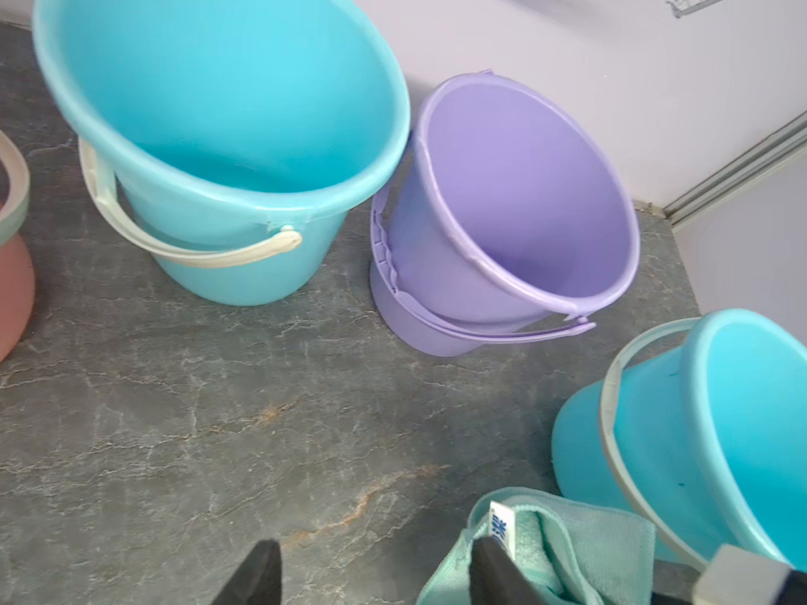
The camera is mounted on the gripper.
> Find the cloth. Give the pixel, then the depth in inches.
(606,549), 9.1 inches
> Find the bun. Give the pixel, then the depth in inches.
Not in the image
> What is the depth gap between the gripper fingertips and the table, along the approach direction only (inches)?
No table visible
